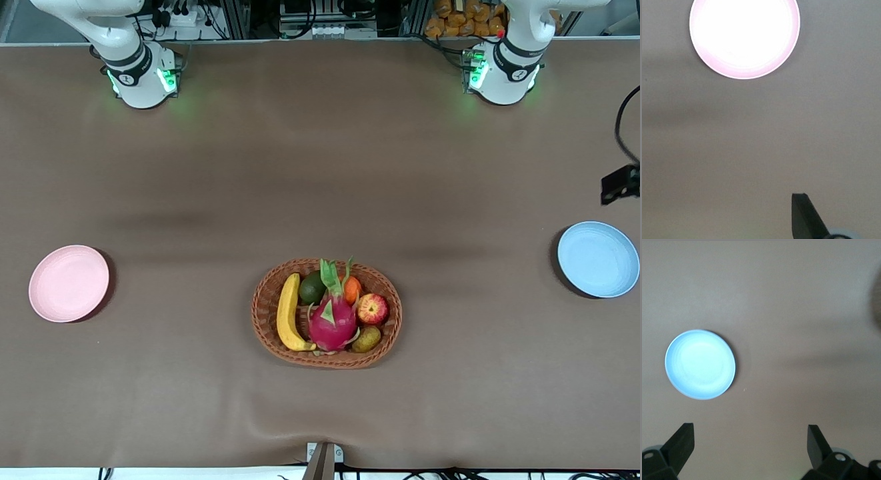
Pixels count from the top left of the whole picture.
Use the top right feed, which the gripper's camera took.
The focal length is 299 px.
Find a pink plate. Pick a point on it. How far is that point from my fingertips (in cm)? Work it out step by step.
Where the fingertips would meet: at (704, 199), depth ≈ 16.4 cm
Pink plate: at (745, 23), depth ≈ 54.1 cm
Forward = object depth - fingertip depth = 54.1 - 16.4 = 37.7 cm
Right of the fingertips ≈ 5.0 cm
Down from the fingertips ≈ -18.3 cm
Total distance = √(forward² + right² + down²) = √(37.7² + 5.0² + (-18.3)²) = 42.2 cm
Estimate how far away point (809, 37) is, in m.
0.555
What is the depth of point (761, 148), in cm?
61.3
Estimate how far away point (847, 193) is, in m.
0.636
